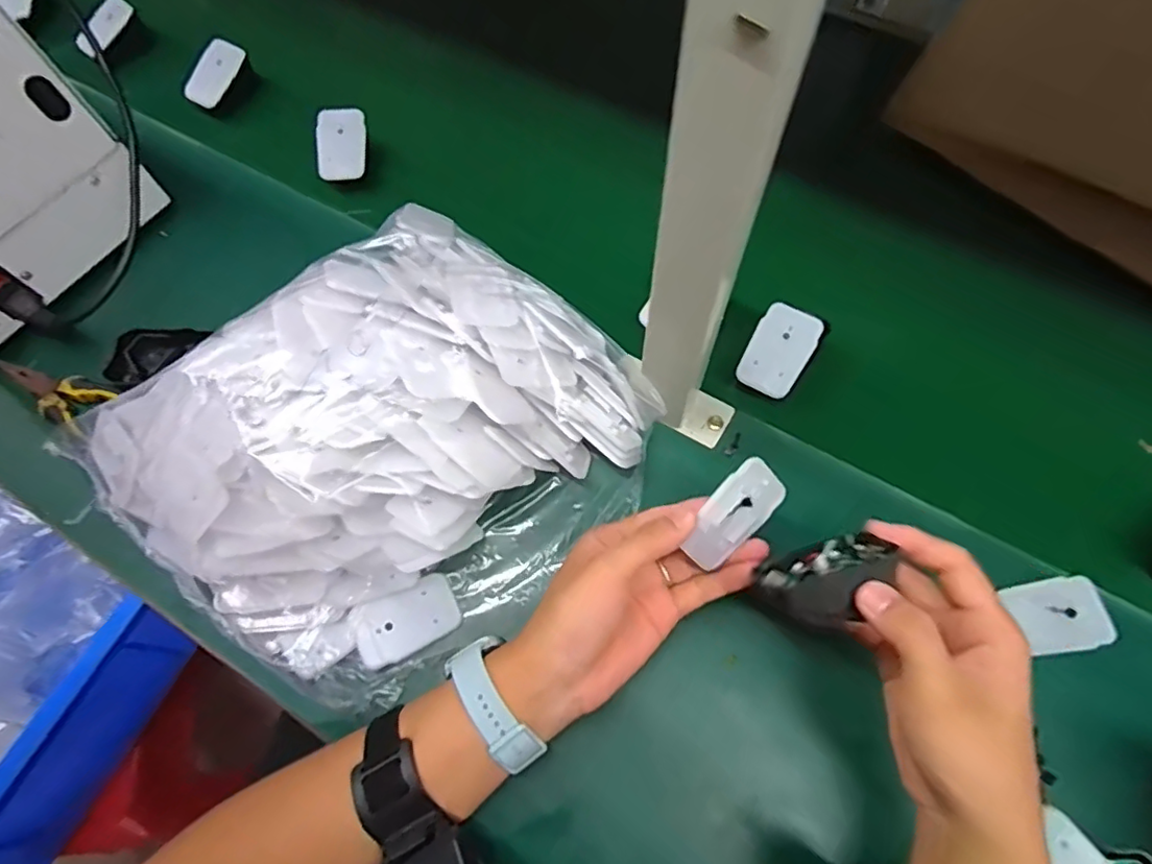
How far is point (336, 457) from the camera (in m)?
0.366
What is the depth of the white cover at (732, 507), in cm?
35.8
